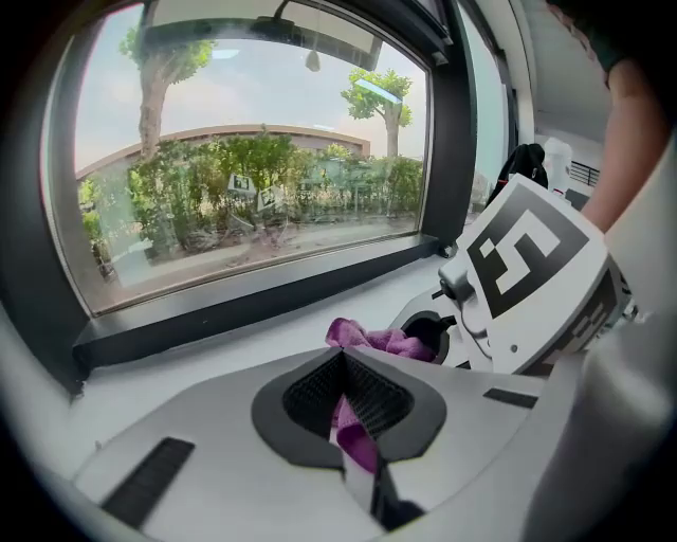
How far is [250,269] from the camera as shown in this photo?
0.258m

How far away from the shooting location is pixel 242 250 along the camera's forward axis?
25.4 centimetres

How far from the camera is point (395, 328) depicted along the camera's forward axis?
13.9 cm

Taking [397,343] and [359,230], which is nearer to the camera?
[397,343]

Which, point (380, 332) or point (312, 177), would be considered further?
point (312, 177)

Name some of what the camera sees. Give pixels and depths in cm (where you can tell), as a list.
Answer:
- cloth (359, 445)
- frame rail (266, 302): 21.5 cm

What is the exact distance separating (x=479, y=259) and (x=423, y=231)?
0.480 m

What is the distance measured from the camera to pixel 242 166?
204mm

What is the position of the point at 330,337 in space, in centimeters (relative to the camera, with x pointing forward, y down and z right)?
(15.5, 6.9, -0.9)

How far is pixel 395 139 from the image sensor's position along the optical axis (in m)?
0.329

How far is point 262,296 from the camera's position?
0.209m

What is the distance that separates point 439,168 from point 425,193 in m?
0.086

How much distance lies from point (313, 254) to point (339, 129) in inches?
10.21

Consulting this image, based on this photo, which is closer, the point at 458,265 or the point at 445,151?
the point at 458,265

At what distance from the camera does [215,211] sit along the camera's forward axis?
0.208 m

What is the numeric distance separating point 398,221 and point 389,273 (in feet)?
0.612

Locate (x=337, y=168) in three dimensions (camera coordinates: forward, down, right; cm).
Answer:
(29.1, -20.3, -0.3)

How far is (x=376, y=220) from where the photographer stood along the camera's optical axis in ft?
1.306
